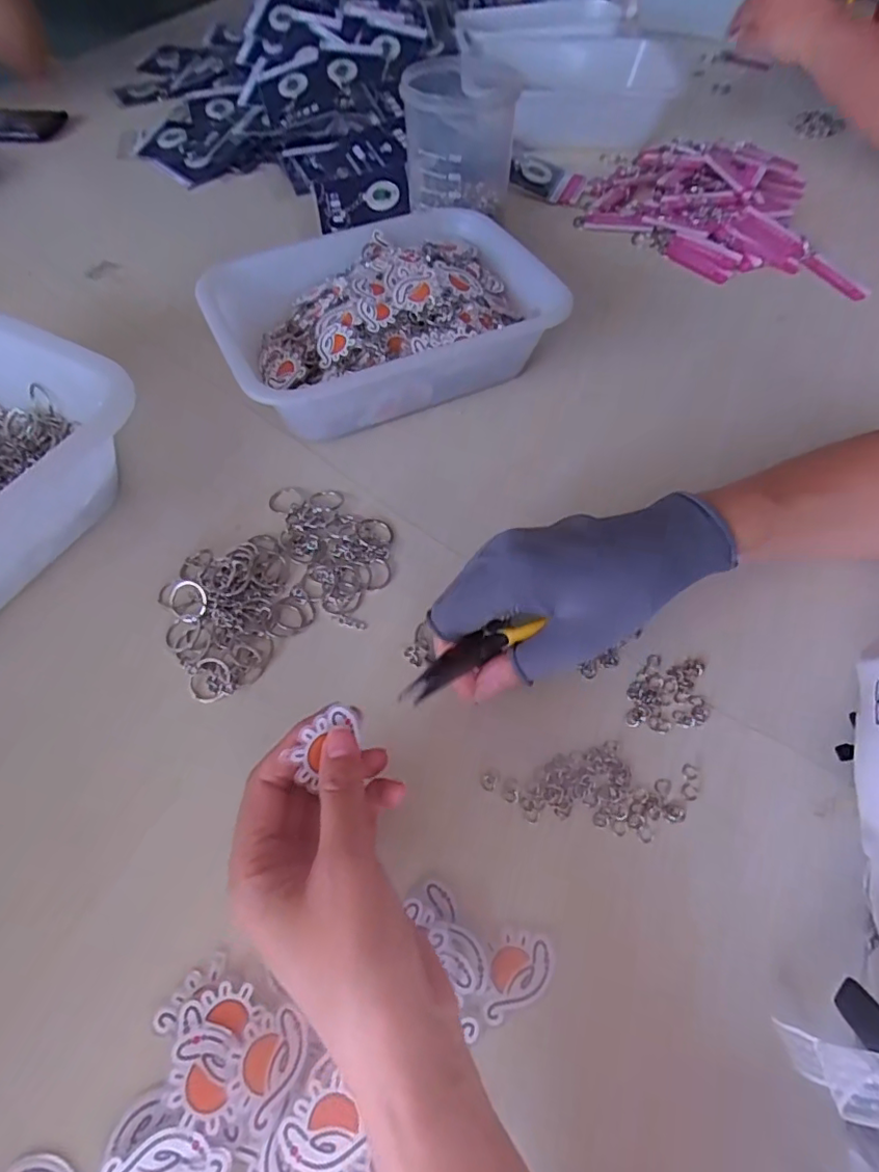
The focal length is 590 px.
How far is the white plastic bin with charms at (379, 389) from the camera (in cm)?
46.5
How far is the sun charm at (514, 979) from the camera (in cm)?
25.4
